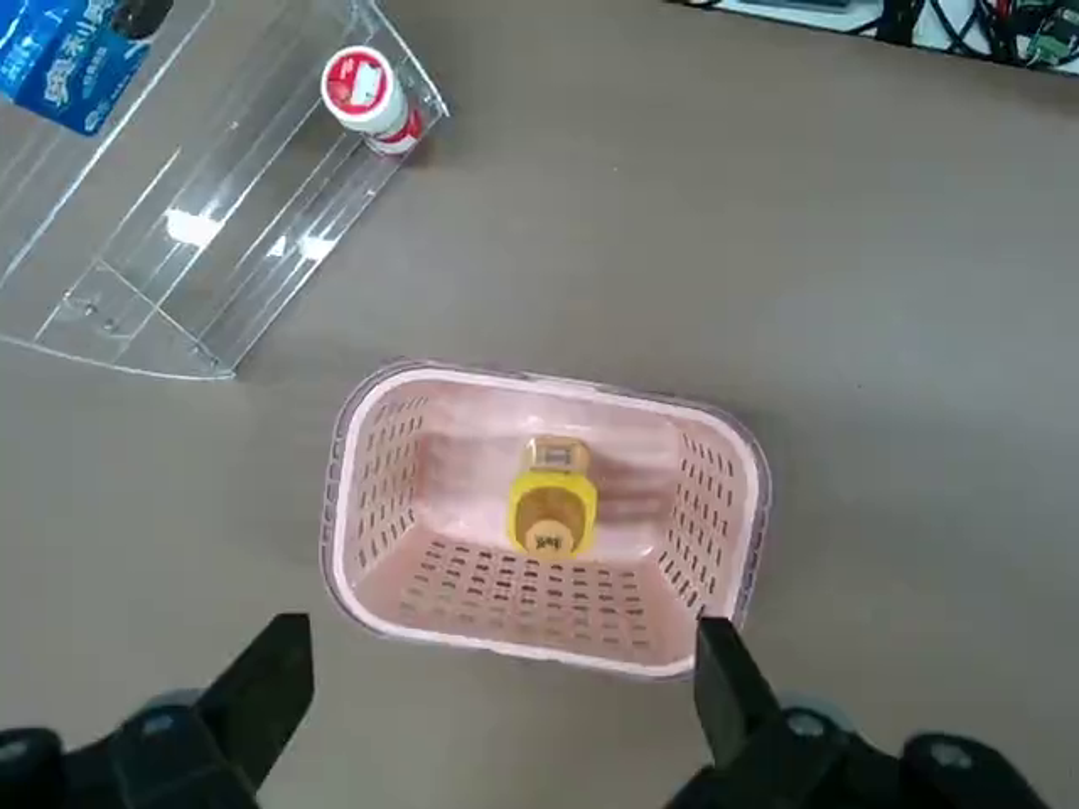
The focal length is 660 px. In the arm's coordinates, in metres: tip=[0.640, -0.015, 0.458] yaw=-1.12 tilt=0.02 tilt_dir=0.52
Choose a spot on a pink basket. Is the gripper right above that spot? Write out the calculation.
Pink basket: pixel (422, 563)
Spot straight below the gripper: (542, 417)
Gap right in the picture ≈ -0.102 m
Gap up in the picture ≈ -0.118 m
Picture right, in the arm's axes = (cos(yaw), sin(yaw)) = (cos(-1.12), sin(-1.12)) = (0.436, -0.900)
Picture up, in the arm's axes = (-sin(yaw), cos(yaw)) = (0.900, 0.436)
Move = gap right × picture right + gap up × picture up = -0.102 × (0.436, -0.900) + (-0.118) × (0.900, 0.436) = (-0.151, 0.040) m
Target = tip + move = (0.640, -0.015) + (-0.151, 0.040) = (0.489, 0.025) m
Distance to move = √((-0.151)² + 0.040²) = 0.156 m
Lined up (within 0.02 m)? 0.156 ≥ 0.02, so no
